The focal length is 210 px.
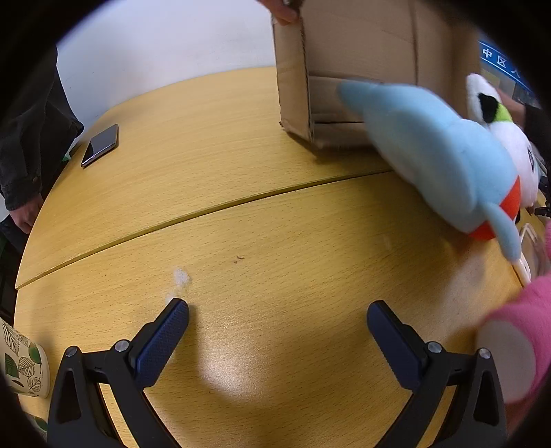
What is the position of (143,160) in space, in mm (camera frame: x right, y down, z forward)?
(-168, -100, 217)

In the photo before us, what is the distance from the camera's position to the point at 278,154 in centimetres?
20.8

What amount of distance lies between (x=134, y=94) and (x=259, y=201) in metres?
0.853

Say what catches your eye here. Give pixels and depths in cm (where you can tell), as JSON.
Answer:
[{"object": "leaf-printed paper cup", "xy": [20, 365]}, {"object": "black phone", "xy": [100, 144]}, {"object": "light blue plush toy", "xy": [438, 155]}, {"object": "yellow wooden table", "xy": [241, 213], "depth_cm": 15.8}, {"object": "cardboard box", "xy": [344, 68]}]

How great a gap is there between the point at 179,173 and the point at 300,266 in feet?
0.502

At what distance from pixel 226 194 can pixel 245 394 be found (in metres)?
0.146

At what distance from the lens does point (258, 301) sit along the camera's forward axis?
0.118m

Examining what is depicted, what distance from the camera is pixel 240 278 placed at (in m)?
0.127

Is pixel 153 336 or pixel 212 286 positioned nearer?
pixel 153 336

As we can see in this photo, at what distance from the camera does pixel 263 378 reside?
92mm

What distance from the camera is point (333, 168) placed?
0.195 meters

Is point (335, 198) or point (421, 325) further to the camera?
point (335, 198)

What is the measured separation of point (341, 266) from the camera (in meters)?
0.131

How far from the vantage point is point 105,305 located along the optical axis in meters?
0.110

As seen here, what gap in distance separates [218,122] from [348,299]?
11.19 inches

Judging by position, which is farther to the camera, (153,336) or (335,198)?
(335,198)

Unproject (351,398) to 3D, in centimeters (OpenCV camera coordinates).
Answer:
(4.0, 8.4, 8.3)

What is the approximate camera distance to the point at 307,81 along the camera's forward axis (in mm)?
146
